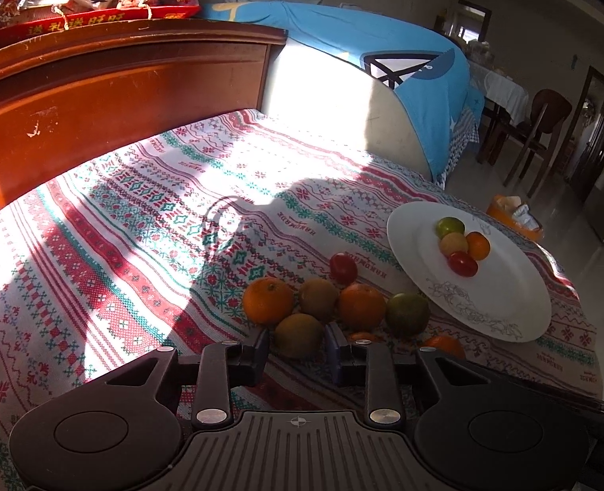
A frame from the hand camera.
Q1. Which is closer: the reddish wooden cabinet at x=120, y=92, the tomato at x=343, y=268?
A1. the tomato

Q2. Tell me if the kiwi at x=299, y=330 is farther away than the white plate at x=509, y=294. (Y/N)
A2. N

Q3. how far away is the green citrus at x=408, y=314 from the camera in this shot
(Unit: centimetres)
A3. 18.1 centimeters

